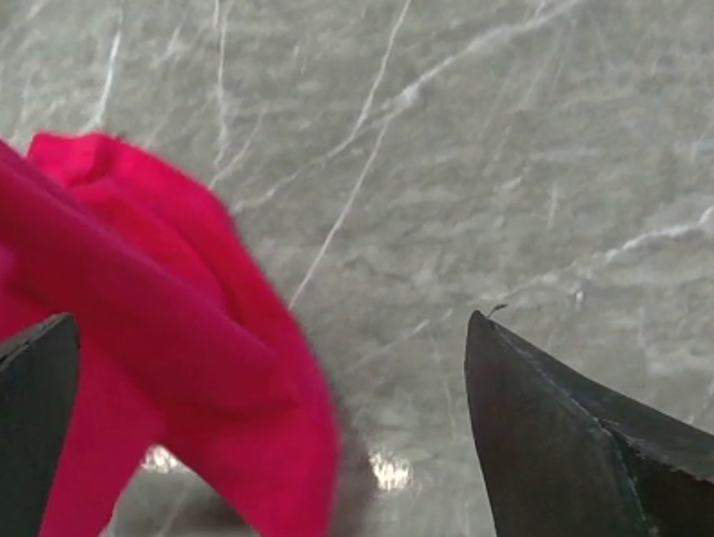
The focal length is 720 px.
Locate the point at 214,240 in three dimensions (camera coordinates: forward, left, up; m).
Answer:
(0.460, 0.094, 0.019)

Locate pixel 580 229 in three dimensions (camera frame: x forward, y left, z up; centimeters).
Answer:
(41.7, -12.7, 2.3)

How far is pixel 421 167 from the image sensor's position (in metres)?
0.465

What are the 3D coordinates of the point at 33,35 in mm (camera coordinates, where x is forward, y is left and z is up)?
(651, 312, 224)

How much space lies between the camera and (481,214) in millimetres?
439

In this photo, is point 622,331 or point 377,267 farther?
point 377,267

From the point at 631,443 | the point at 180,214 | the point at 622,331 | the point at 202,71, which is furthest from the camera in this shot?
the point at 202,71

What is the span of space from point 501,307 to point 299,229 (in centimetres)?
14.1

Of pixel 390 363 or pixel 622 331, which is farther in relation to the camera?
pixel 390 363

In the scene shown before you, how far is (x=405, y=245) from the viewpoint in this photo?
17.45 inches

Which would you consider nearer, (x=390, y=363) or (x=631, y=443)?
(x=631, y=443)

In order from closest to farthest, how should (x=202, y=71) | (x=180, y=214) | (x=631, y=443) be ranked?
1. (x=631, y=443)
2. (x=180, y=214)
3. (x=202, y=71)

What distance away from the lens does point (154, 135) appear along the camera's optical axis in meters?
0.545

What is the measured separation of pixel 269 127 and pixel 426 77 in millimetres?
118

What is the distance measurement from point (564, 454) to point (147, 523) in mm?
368

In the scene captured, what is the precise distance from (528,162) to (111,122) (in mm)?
334

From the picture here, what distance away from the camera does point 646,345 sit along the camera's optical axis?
380 millimetres

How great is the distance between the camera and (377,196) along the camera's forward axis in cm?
46.4

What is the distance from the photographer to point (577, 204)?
16.73 inches

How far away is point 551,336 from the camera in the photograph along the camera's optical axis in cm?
39.6

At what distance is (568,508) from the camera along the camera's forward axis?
9.6cm

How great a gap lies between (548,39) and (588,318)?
0.656ft

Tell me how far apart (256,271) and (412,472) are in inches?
6.12
